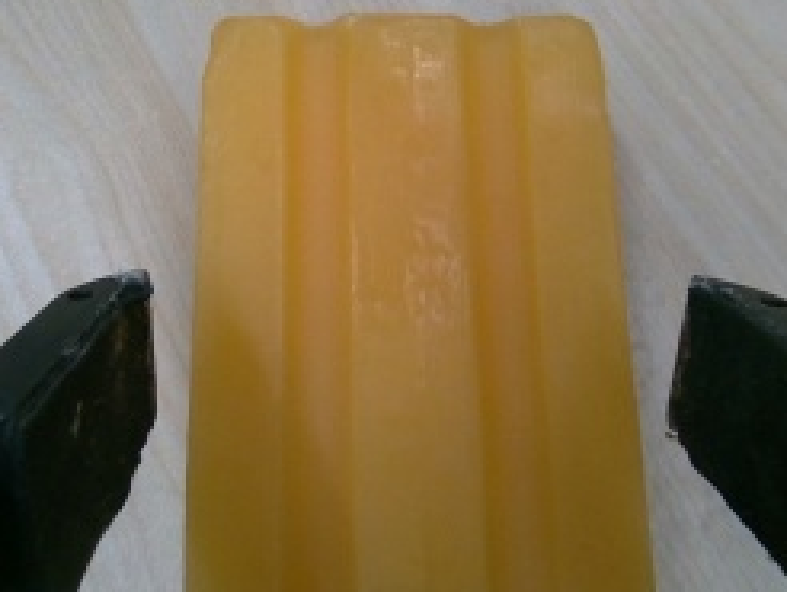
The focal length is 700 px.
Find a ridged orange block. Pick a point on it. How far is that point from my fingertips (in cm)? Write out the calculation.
Where the fingertips would meet: at (399, 299), depth ≈ 11.2 cm
Ridged orange block: at (417, 504), depth ≈ 10.4 cm
Ahead = object depth - fingertip depth = 10.4 - 11.2 = -0.8 cm
Right of the fingertips ≈ 0.2 cm
Down from the fingertips ≈ 3.0 cm
Straight-line distance = √(ahead² + right² + down²) = √((-0.8)² + 0.2² + 3.0²) = 3.1 cm
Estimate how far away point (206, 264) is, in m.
0.113
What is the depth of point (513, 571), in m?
0.102
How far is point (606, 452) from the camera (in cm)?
10.6
